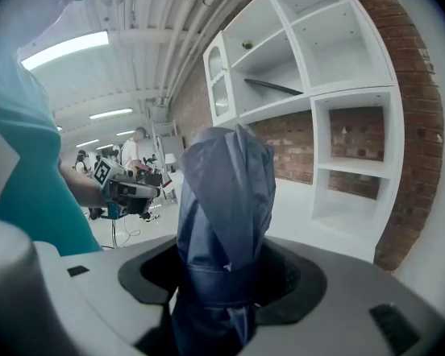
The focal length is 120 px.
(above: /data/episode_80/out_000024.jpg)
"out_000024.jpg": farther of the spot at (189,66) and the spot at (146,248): the spot at (189,66)
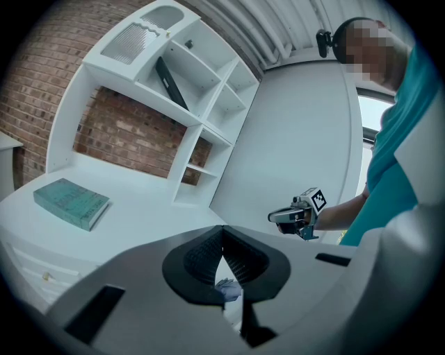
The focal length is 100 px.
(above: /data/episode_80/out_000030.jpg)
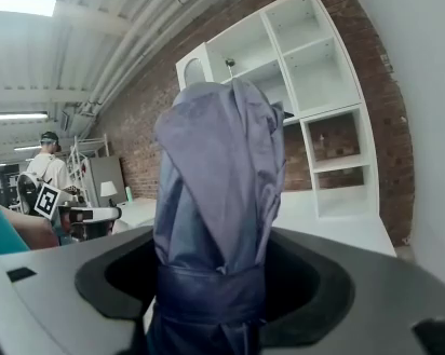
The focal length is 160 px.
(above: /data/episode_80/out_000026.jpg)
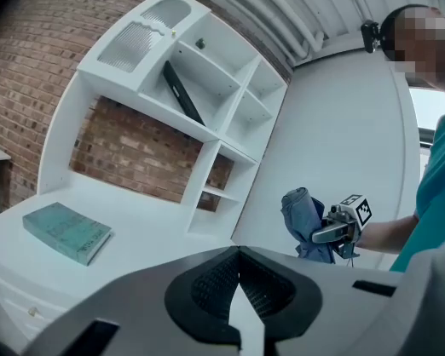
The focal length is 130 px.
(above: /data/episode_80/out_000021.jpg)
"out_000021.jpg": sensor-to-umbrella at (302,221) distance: 9.0 in
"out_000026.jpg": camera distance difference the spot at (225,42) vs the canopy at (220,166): 29.9 in
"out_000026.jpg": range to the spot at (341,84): 27.5 in
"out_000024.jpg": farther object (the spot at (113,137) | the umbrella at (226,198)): the spot at (113,137)
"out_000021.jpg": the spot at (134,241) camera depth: 15.8 in
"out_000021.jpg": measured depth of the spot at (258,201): 42.1 in
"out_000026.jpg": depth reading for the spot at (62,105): 89.7 in
